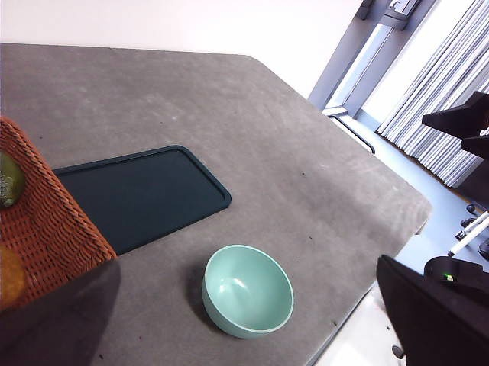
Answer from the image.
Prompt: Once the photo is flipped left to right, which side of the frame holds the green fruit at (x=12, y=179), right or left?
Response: Right.

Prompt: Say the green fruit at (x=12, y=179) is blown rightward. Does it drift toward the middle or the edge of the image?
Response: The middle.

